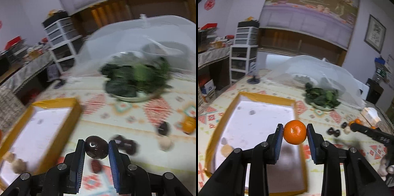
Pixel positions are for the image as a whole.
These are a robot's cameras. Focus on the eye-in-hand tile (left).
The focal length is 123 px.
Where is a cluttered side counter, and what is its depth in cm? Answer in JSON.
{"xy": [17, 67], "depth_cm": 120.2}
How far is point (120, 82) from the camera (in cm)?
30.9
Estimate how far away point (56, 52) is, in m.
1.492
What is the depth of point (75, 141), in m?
0.289
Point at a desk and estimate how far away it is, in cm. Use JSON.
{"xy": [186, 173], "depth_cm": 14.3}
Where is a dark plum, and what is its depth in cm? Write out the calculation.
Pixel: (96, 150)
Endpoints: (96, 135), (96, 159)
Size in the image = 159 - 135 = 24 px
Actual size: about 2.5 cm
Distance from the camera = focal length * actual size / size in the image = 123 * 2.5 / 24 = 12.8 cm
